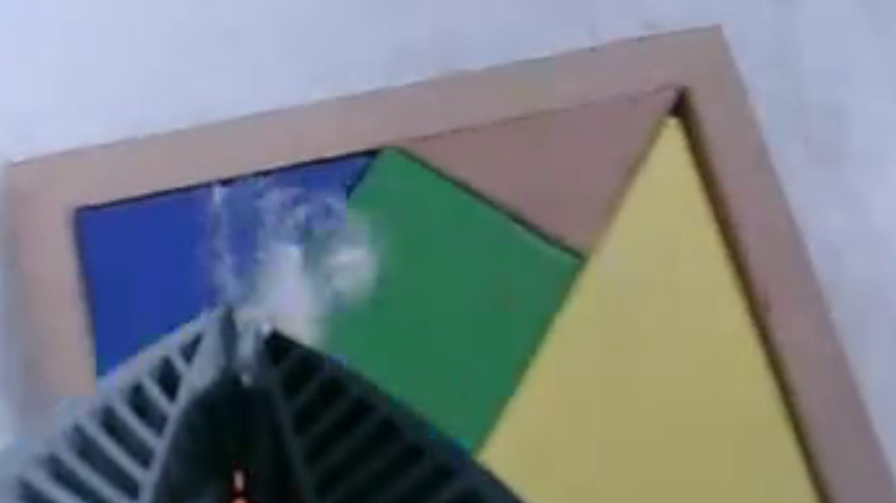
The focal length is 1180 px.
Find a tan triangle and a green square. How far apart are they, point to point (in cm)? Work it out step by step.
Tan triangle: at (556, 170), depth ≈ 16.8 cm
Green square: at (470, 290), depth ≈ 16.0 cm
Difference in the image plane ≈ 2.1 cm
Depth difference = 16.8 - 16.0 = 0.8 cm
Distance = √(difference in the image plane² + depth difference²) = √(2.1² + 0.8²) = 2.2 cm
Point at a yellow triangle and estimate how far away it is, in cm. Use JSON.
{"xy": [649, 439], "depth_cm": 16.0}
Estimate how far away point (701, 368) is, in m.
0.163
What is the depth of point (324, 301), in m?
0.160
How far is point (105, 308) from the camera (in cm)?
16.2
